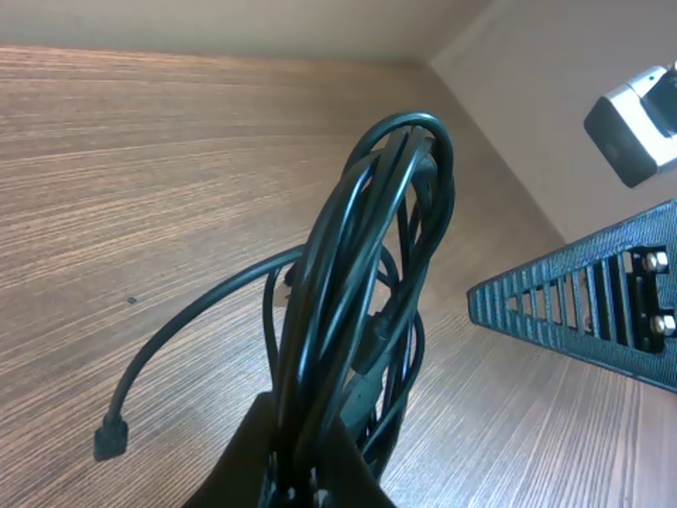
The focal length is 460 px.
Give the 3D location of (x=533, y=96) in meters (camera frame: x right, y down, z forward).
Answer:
(0.341, -0.276, 0.834)

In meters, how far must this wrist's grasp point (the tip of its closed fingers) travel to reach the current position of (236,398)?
0.204

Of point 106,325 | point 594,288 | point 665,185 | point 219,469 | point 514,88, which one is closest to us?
point 219,469

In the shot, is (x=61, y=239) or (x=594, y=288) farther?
(x=61, y=239)

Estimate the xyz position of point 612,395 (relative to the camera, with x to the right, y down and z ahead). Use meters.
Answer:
(0.374, 0.195, 0.658)

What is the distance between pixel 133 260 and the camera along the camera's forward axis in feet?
0.928

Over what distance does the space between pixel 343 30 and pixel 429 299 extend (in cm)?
36.9

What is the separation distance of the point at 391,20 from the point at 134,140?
469mm

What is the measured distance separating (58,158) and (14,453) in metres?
0.181

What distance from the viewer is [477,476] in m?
0.395

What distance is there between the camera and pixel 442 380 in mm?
430

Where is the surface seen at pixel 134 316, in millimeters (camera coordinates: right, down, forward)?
(-123, 38, 265)

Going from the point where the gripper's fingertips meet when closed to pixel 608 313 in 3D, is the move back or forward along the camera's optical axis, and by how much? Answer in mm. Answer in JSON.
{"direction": "forward", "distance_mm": 77}

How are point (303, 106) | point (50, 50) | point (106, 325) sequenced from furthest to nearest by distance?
1. point (303, 106)
2. point (50, 50)
3. point (106, 325)

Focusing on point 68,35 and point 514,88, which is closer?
point 68,35

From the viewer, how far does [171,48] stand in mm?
422

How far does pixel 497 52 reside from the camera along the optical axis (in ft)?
2.775

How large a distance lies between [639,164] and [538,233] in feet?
2.029

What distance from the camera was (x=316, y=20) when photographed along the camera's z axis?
54.4cm

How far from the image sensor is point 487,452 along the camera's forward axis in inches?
16.51

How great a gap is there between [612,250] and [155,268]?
0.815 feet

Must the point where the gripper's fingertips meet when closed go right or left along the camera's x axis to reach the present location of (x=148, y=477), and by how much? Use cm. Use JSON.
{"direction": "left", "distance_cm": 8.9}

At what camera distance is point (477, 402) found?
0.448m

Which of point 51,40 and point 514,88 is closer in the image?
point 51,40

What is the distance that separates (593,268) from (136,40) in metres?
0.396

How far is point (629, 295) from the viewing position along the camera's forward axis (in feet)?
0.556

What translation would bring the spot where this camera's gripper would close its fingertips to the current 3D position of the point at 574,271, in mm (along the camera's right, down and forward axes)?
(97, -27, 84)
